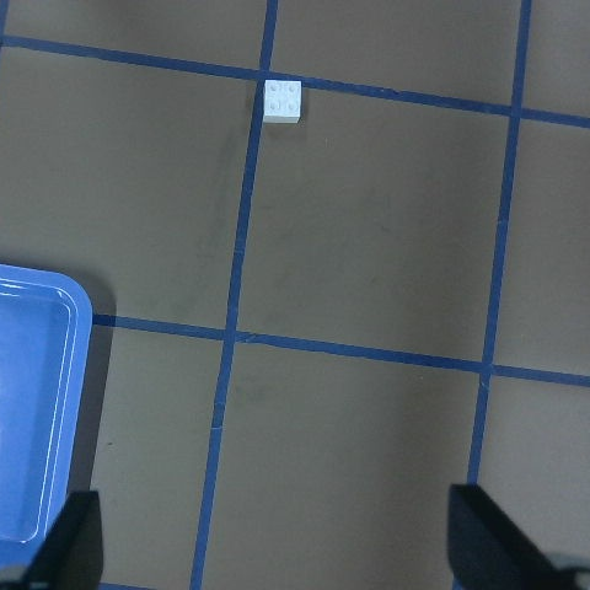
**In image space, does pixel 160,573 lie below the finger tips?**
yes

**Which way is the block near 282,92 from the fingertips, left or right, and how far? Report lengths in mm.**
34mm right

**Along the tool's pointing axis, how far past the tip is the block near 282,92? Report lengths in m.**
about 0.368m

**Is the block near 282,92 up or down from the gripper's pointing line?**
up

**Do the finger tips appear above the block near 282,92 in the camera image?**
no

